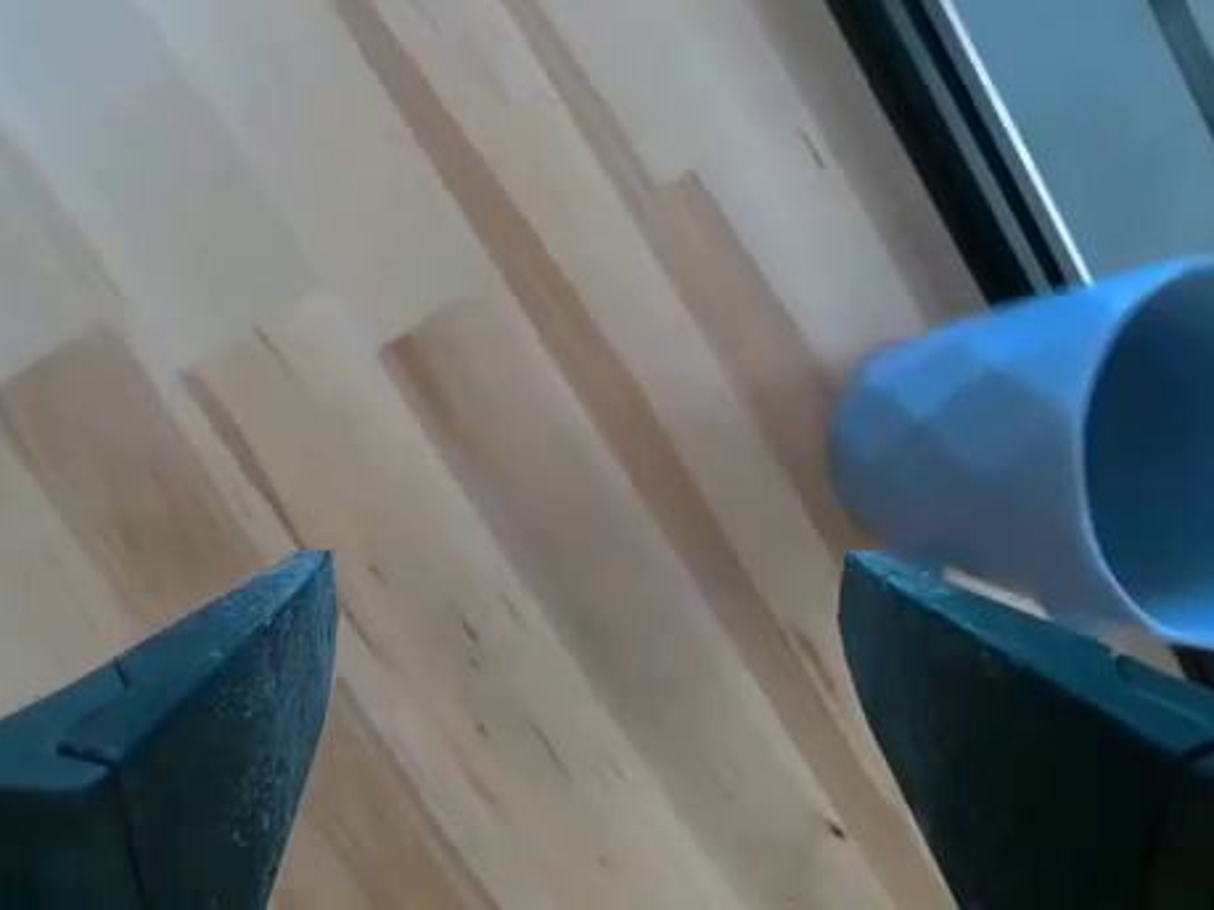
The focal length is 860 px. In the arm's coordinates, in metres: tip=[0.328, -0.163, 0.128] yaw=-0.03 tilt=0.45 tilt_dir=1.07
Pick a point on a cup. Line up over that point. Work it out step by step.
Cup: pixel (1077, 406)
Going straight down, the gripper lands at: (444, 520)
Gap right in the picture ≈ 0.120 m
Gap up in the picture ≈ 0.028 m
Picture right, in the arm's axes = (cos(yaw), sin(yaw)) = (cos(-0.03), sin(-0.03)) = (1.000, -0.030)
Picture up, in the arm's axes = (-sin(yaw), cos(yaw)) = (0.030, 1.000)
Move = gap right · picture right + gap up · picture up = 0.120 · (1.000, -0.030) + 0.028 · (0.030, 1.000) = (0.121, 0.024) m
Target = tip + move = (0.328, -0.163) + (0.121, 0.024) = (0.449, -0.139) m
Distance to move = √(0.121² + 0.024²) = 0.123 m
Lined up to begin with (within 0.02 m)? 0.123 ≥ 0.02, so no
